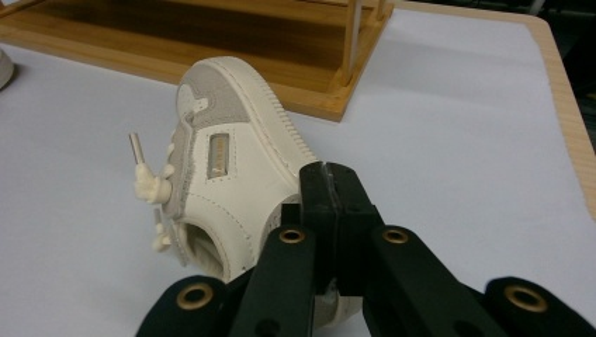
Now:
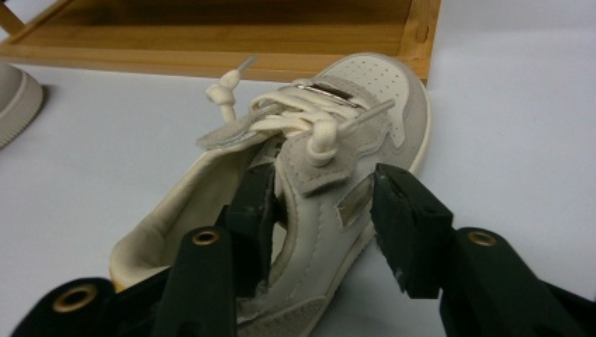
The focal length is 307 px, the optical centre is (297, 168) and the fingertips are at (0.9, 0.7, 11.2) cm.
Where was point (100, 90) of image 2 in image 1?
[72, 78]
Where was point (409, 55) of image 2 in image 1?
[333, 94]
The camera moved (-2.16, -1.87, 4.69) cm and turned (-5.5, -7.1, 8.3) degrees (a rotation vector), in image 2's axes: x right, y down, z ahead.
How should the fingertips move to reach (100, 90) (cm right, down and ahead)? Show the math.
Same point in image 1: (72, 78)
Lens distortion: small
Without the rotation = (72, 78) rotated by (5.5, 7.1, -8.3) degrees = (109, 83)
Parallax in x = 109 − 100 = 9 px, too small to triangulate
Depth ≈ 26.4 cm
Right of the camera ≈ -17.1 cm
Down from the camera ≈ -6.8 cm
From the fingertips = (right, down, depth) − fingertips = (-17.1, -6.8, 26.4) − (0.9, 0.7, 11.2) = (-18.0, -7.5, 15.2) cm
Would the fingertips close on that exact spot? no
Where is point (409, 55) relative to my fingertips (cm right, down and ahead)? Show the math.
Same point in image 1: (333, 94)
Lens distortion: small
Without the rotation = (333, 94) rotated by (5.5, 7.1, -8.3) degrees = (360, 53)
Parallax in x = 360 − 409 = -49 px
Pixels from centre = 360 − 297 = 63 px
Depth = (focal length × move right − pixels from centre × move ahead) ÷ parallax = (307 × (-2.16) − 63 × 4.69) ÷ (-49) = (-663.12 − 295.47) ÷ (-49) = -958.59 ÷ (-49) = 19.6 cm
Right of the camera = (x − centre x) × depth ÷ focal length = (409 − 297) × 19.6 ÷ 307 = 7.2 cm
Down from the camera = (y − centre y) × depth ÷ focal length = (55 − 168) × 19.6 ÷ 307 = -7.2 cm
From the fingertips = (right, down, depth) − fingertips = (7.2, -7.2, 19.6) − (0.9, 0.7, 11.2) = (6.3, -7.9, 8.4) cm
Would the fingertips close on that exact spot? no
